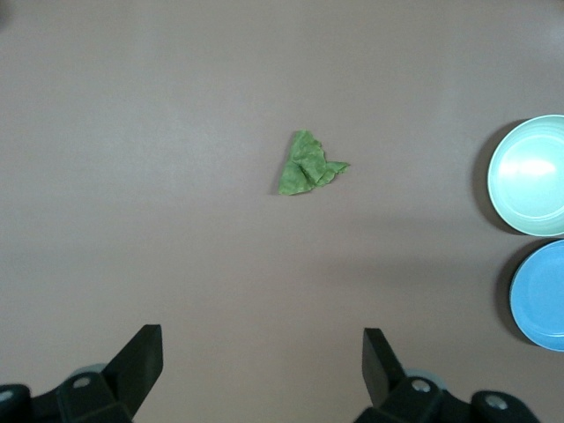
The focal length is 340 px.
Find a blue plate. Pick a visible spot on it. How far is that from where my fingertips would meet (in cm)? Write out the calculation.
Where the fingertips would meet: at (263, 344), depth ~ 16.4 cm
Blue plate: at (538, 286), depth ~ 59.0 cm
Forward = object depth - fingertip depth = 59.0 - 16.4 = 42.6 cm
Right of the fingertips ~ 45.2 cm
Down from the fingertips ~ 6.3 cm
Straight-line distance = sqrt(forward**2 + right**2 + down**2) = sqrt(42.6**2 + 45.2**2 + 6.3**2) = 62.4 cm
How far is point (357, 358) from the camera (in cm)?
61.7
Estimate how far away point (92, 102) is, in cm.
58.5
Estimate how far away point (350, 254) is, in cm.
60.0
